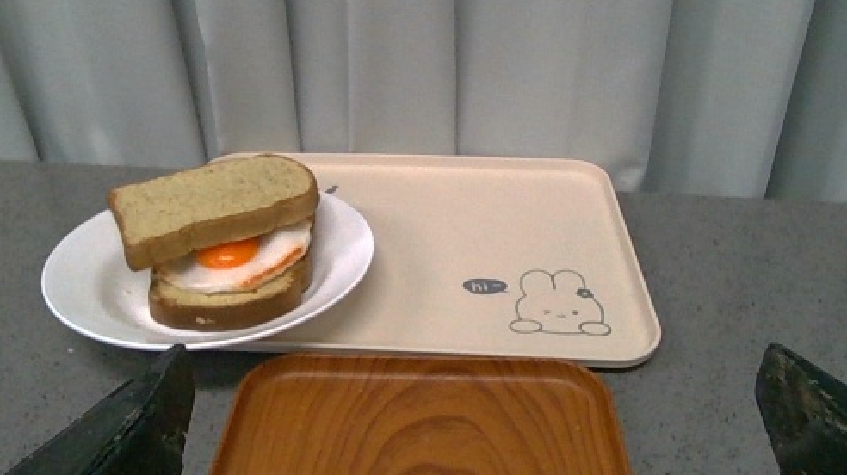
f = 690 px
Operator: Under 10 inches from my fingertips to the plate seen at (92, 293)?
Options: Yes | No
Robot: No
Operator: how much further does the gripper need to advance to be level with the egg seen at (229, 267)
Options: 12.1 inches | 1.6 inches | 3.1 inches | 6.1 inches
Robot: 12.1 inches
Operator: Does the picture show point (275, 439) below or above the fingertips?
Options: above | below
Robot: below
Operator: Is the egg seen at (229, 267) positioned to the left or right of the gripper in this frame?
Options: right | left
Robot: left
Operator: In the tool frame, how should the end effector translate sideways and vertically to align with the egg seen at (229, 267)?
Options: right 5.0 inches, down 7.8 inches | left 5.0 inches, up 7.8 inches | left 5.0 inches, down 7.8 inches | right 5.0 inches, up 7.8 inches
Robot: left 5.0 inches, down 7.8 inches
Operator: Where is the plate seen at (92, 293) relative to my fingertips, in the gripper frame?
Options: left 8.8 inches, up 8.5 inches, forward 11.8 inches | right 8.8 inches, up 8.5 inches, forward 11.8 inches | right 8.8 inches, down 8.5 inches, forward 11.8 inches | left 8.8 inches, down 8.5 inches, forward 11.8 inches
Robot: left 8.8 inches, down 8.5 inches, forward 11.8 inches
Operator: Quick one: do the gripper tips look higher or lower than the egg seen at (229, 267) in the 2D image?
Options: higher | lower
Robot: lower
